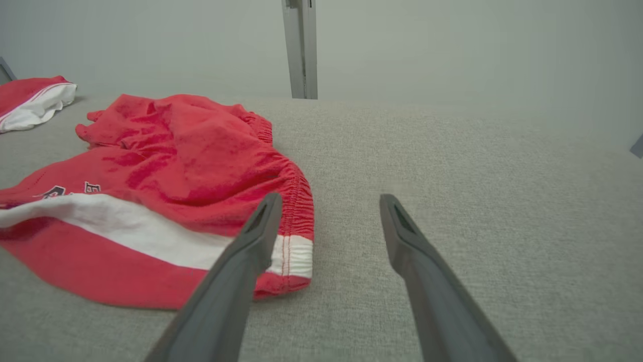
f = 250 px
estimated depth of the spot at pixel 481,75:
60.5 cm.
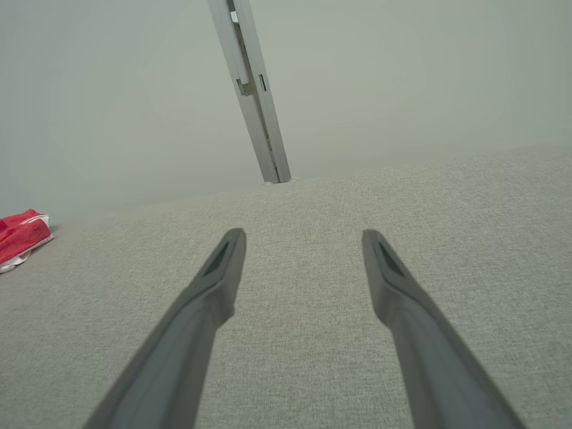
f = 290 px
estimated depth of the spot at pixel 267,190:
45.1 cm.
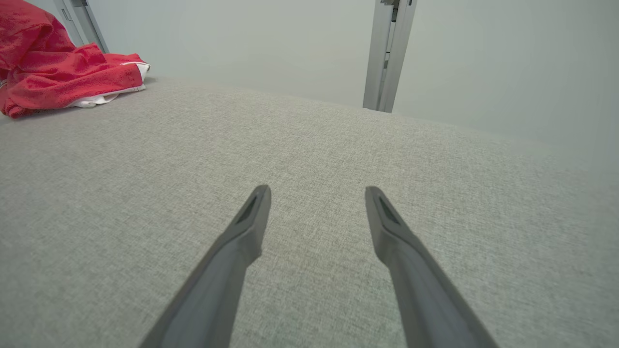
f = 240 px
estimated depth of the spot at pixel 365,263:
13.2 cm.
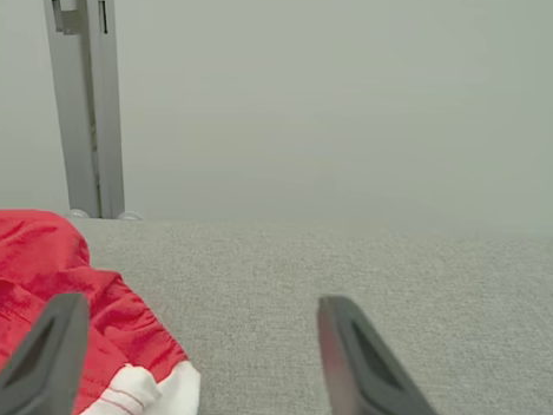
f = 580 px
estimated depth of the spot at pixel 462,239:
45.9 cm.
